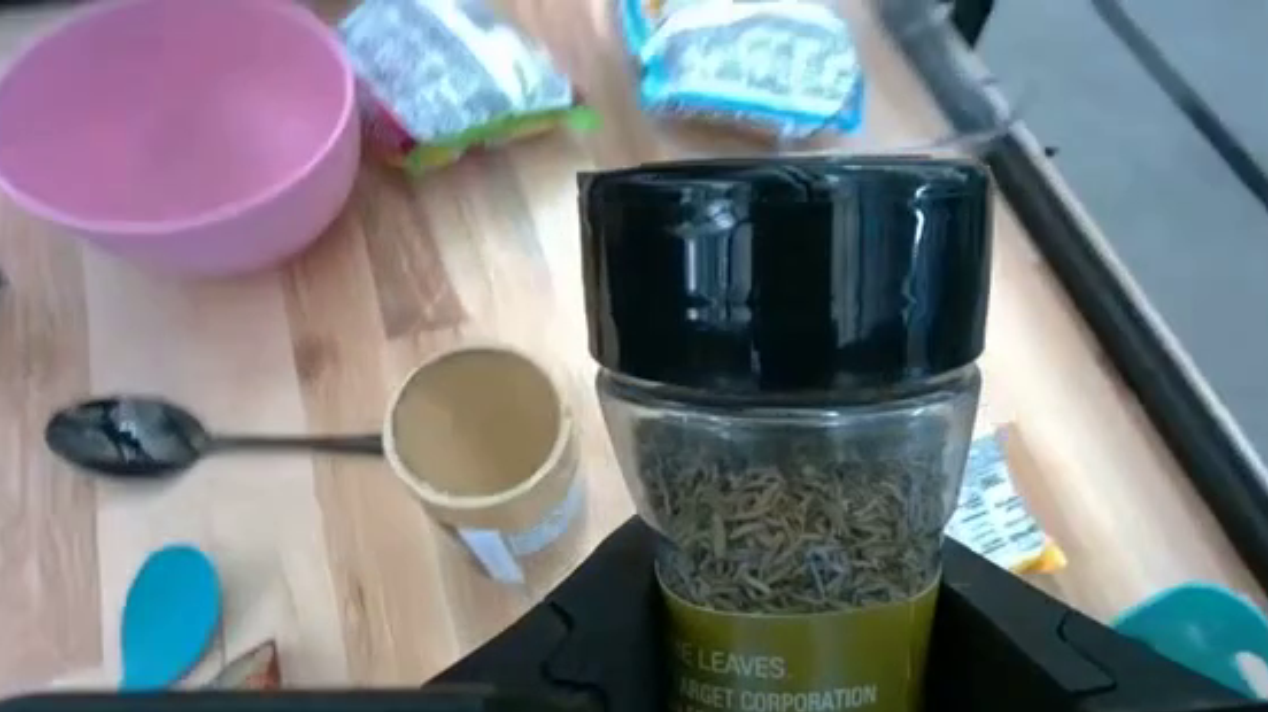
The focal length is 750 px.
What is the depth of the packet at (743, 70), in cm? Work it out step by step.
Physical size ~ 12.4 cm
Endpoints: (642, 70), (860, 70)
Size in the image = 860 - 642 = 218 px
Distance = focal length * physical size / size in the image = 750 * 12.4 / 218 = 42.7 cm
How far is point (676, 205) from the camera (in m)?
0.064
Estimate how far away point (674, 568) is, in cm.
7.6
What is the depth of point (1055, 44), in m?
1.868
